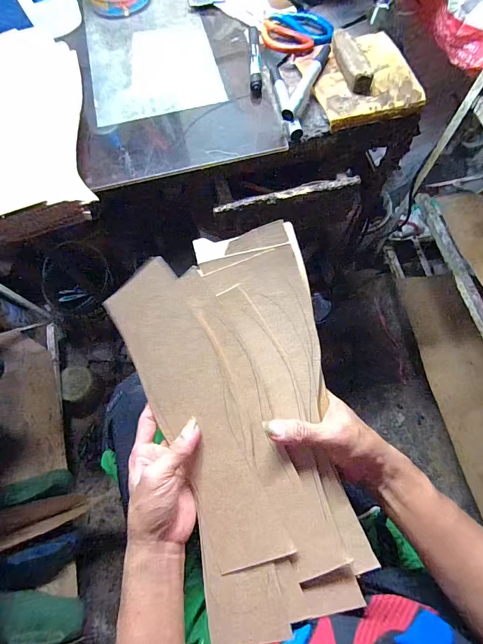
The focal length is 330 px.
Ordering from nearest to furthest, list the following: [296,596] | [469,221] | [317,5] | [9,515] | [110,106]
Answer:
[296,596]
[110,106]
[317,5]
[9,515]
[469,221]

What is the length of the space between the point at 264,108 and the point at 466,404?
2.556ft

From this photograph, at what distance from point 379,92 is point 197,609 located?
2.198 feet

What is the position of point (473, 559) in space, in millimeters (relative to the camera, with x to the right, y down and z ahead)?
(207, 212, 291)

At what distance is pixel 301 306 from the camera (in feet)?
1.114

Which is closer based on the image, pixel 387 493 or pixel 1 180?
pixel 387 493

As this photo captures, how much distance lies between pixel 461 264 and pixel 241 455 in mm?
620

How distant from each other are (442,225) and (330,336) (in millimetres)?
405

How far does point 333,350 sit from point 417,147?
0.571 metres

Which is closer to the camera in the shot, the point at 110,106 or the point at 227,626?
the point at 227,626

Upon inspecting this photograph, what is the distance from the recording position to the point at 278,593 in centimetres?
30.5

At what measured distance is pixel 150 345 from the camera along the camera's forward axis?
37.5 cm

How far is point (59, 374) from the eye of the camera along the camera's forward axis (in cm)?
86.5

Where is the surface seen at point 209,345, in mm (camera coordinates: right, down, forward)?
(-34, 25, 352)

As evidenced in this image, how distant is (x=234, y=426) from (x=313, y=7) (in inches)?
27.01

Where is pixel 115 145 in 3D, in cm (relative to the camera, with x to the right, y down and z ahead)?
(-16.9, -23.6, 43.5)

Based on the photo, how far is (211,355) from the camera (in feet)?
1.159

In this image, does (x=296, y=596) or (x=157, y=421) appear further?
(x=157, y=421)

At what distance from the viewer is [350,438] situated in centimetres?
30.4

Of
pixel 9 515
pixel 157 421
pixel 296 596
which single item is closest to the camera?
pixel 296 596

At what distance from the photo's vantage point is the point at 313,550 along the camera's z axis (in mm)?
305

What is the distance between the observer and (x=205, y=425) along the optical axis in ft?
1.182

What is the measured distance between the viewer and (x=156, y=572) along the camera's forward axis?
0.980 feet
